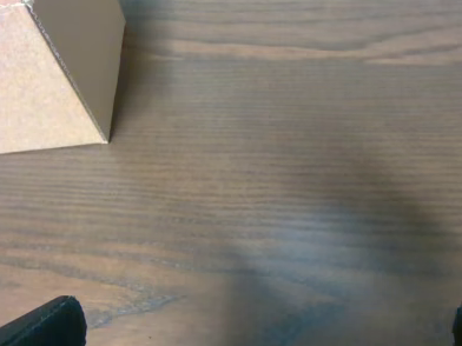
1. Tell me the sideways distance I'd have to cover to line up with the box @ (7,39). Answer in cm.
left by 12.2
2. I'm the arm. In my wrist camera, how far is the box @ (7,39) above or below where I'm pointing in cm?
up by 6.0
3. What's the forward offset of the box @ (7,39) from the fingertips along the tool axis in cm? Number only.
11.8
